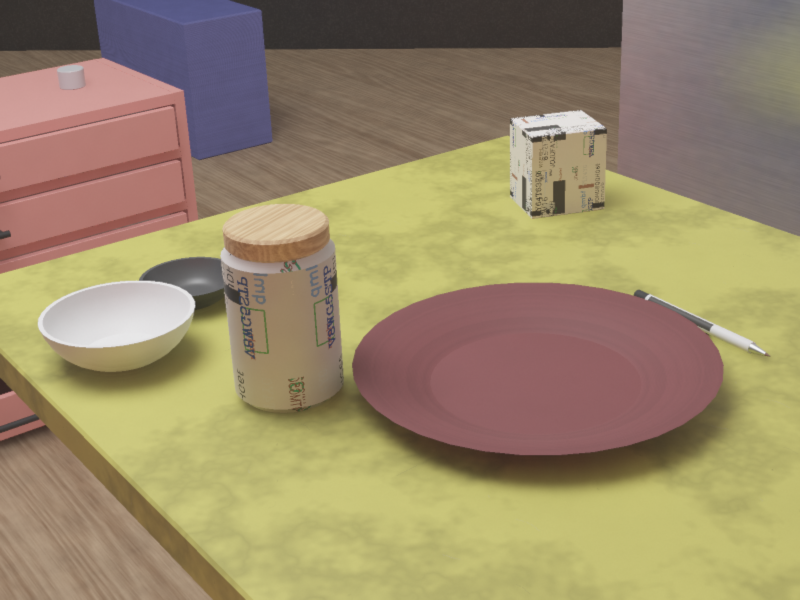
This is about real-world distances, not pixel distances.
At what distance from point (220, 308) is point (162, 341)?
118 millimetres

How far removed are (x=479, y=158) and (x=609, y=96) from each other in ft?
8.22

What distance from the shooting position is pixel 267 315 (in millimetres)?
800

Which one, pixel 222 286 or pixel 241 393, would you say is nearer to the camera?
pixel 241 393

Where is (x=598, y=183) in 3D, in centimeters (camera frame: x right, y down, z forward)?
(17.8, -10.4, 113.5)

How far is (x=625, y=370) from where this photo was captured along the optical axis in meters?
0.86

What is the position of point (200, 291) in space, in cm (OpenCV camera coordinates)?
(-15.9, -0.7, 100.9)

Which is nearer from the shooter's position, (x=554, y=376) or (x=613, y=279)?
(x=554, y=376)

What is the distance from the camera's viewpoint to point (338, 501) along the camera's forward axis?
739 millimetres

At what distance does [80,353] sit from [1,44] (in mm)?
3966

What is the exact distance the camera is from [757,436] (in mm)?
786

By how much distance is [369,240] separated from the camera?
110.3cm

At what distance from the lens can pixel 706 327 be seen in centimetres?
91.1

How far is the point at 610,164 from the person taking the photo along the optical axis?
10.353ft

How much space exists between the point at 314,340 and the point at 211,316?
0.606 ft

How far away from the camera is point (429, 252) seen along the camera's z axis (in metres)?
1.07

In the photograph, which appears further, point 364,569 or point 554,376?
point 554,376
